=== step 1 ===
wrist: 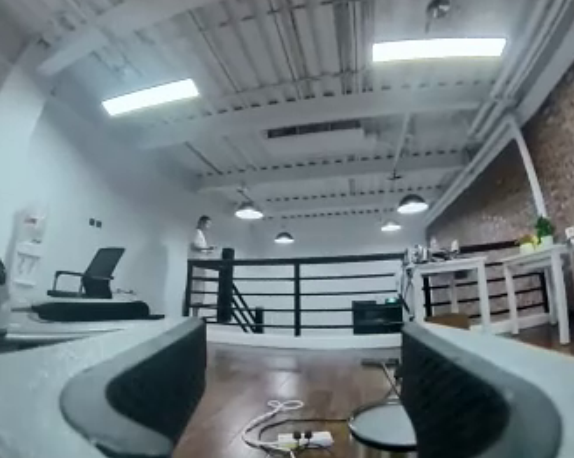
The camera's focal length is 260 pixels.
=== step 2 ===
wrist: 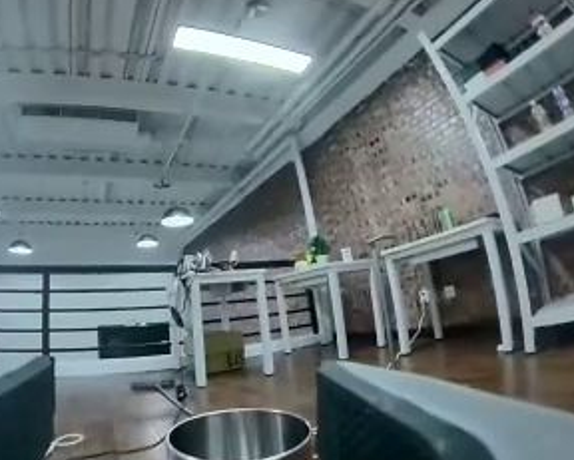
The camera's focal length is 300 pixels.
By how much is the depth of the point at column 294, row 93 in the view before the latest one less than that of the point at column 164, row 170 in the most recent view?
1.13 metres
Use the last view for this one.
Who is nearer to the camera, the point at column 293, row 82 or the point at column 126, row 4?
the point at column 126, row 4
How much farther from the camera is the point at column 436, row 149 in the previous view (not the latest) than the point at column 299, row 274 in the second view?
1.50 metres
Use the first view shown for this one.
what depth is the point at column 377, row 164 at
about 4.60 metres
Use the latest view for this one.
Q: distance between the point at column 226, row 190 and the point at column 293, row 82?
about 2.85 metres
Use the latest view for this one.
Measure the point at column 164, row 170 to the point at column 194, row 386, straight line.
about 3.37 metres
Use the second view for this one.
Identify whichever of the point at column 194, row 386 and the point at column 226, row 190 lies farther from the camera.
the point at column 226, row 190
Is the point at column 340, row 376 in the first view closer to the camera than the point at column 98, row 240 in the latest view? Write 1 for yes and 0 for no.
1
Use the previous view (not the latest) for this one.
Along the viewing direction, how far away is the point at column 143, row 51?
about 2.33 metres
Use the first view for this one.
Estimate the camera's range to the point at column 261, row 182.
about 5.08 metres
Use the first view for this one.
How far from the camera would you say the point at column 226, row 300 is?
about 4.01 metres
